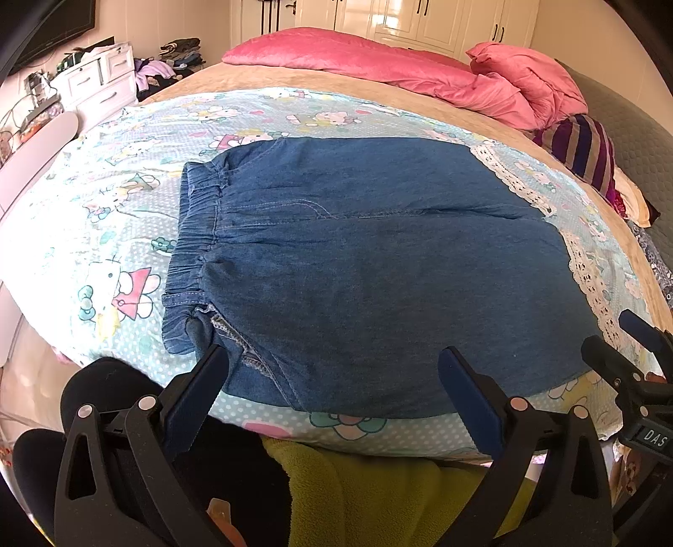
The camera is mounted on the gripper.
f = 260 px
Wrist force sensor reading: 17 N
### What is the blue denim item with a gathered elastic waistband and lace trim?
It is a pair of denim pants.

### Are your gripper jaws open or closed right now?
Open

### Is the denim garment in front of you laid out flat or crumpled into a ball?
Laid out flat

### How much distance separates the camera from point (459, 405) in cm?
8.4 cm

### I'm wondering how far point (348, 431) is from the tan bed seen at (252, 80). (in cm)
90.7 cm

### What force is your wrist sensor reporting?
My wrist sensor is reporting 17 N.

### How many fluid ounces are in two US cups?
16 fluid ounces

